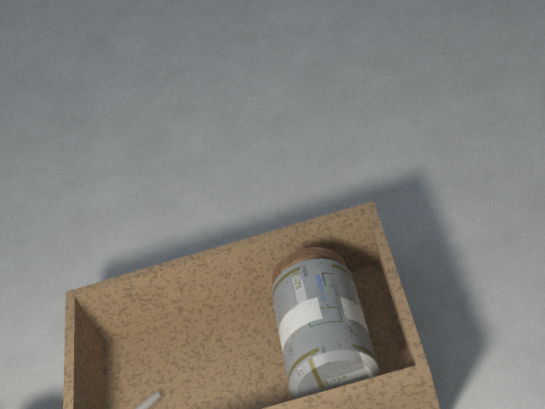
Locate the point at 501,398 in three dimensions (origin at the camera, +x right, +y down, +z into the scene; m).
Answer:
(0.188, 0.159, 0.806)

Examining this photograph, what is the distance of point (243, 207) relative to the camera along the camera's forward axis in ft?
3.457

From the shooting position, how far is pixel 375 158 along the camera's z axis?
3.461ft

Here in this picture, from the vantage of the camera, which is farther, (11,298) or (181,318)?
(11,298)

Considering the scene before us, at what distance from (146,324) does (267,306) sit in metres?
0.120

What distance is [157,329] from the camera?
3.136 feet

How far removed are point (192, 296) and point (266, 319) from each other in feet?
0.243

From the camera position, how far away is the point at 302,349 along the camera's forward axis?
800 millimetres

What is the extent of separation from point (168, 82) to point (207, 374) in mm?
484

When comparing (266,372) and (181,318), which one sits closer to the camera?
(266,372)

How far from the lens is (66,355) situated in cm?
86.2

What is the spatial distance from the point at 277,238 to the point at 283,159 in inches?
8.16

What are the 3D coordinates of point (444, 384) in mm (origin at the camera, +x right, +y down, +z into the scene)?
(145, 152, 829)

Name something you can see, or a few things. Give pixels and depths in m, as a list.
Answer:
- jar (320, 323): 0.809 m

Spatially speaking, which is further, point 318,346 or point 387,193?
point 387,193

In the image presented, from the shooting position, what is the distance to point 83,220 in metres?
1.108

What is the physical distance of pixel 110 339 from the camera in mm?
960

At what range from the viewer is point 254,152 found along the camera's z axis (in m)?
1.115
